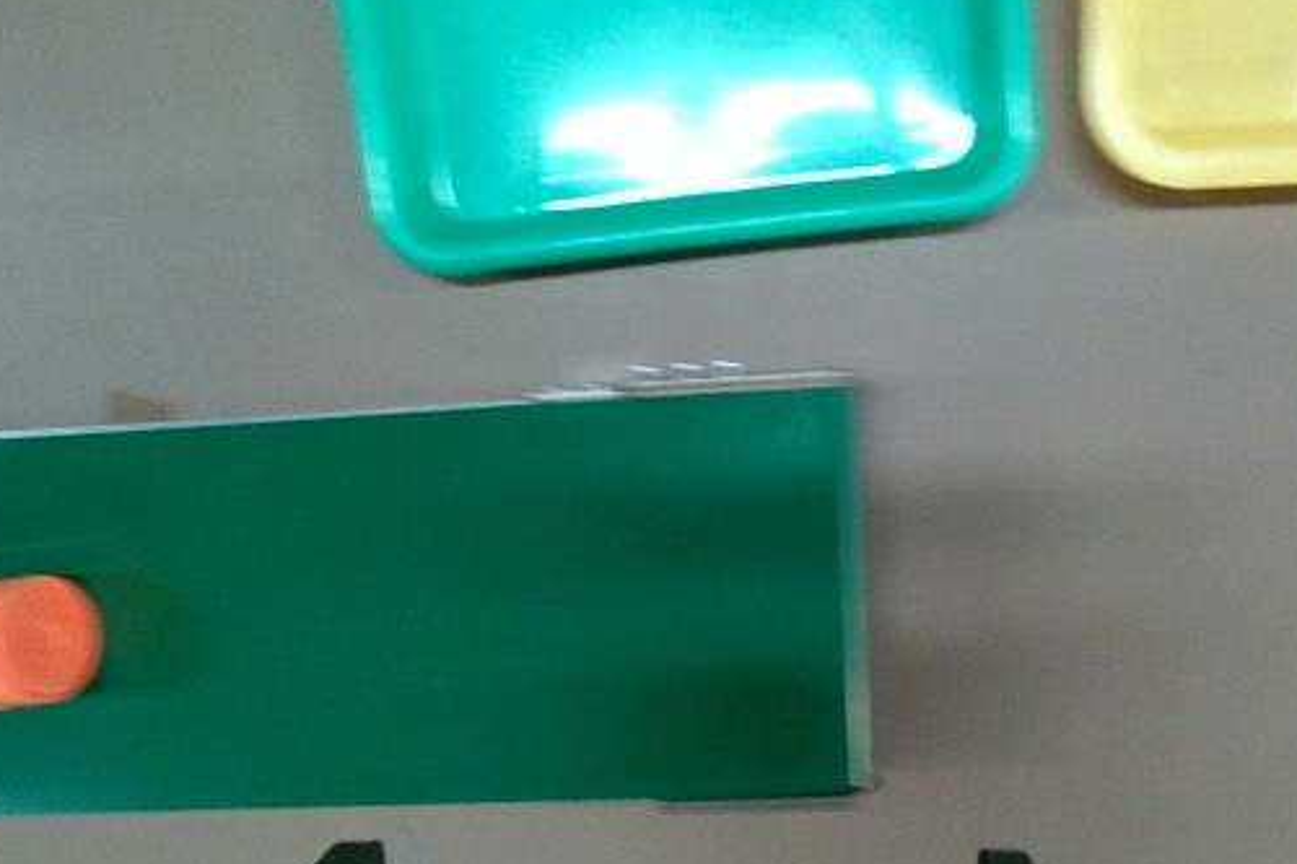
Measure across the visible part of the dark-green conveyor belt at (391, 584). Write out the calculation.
True span ≈ 14.8 cm
Edge pixels: (388, 412), (396, 804)
Span in pixels = √((396 − 388)² + (804 − 412)²) = 392 px
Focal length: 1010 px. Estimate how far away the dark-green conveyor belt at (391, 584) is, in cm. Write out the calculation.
Depth = focal length × true span / span in pixels = 1010 × 14.8 / 392 = 38.1 cm
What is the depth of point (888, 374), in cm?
40.9
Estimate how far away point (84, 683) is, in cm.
37.5
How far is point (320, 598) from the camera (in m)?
0.366
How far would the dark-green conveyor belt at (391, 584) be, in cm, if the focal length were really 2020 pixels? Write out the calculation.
Depth = focal length × true span / span in pixels = 2020 × 14.8 / 392 = 76.3 cm
